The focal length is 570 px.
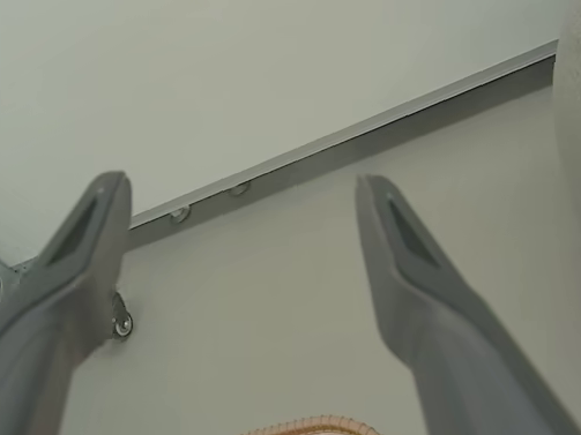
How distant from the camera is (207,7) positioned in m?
0.608

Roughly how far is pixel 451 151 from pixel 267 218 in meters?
0.265

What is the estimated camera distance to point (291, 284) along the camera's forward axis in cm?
73.1

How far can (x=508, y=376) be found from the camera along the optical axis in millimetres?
74

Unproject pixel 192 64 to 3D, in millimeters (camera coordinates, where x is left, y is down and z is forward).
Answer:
(117, -184, 657)

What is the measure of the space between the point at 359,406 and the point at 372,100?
356 millimetres

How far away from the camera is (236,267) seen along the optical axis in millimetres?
794

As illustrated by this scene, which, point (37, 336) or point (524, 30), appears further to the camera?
point (524, 30)

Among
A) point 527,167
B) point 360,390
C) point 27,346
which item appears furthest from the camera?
point 527,167

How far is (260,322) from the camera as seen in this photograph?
28.18 inches

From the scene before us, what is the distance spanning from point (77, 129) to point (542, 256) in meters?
0.560

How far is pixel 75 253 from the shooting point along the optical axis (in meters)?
0.087

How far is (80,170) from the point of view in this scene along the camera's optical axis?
2.493 feet

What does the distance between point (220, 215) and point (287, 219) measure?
0.126 metres

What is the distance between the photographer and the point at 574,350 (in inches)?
21.54

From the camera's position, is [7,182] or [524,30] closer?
[524,30]

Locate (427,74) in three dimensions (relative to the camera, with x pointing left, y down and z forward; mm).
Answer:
(-166, -175, 697)

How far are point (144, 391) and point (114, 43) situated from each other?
0.435 meters

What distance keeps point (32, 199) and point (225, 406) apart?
40.2 cm

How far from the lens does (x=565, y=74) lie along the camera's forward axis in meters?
0.390

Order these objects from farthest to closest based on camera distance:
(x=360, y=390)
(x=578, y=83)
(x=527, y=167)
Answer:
(x=527, y=167), (x=360, y=390), (x=578, y=83)

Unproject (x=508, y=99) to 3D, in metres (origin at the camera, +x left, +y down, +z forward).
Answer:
(-0.283, -0.155, 0.763)
